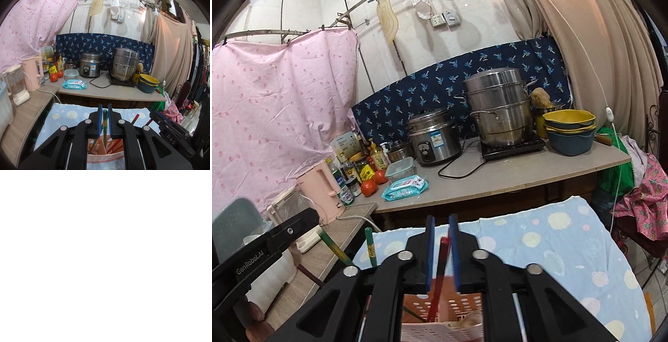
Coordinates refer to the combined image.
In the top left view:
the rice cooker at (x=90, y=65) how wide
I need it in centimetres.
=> 21.9 cm
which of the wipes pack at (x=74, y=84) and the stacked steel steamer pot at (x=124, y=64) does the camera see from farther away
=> the stacked steel steamer pot
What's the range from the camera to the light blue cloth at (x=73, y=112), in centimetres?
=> 42.4 cm
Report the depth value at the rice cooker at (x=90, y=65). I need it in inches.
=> 31.5 in
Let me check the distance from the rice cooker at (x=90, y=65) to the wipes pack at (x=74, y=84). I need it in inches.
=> 11.2 in
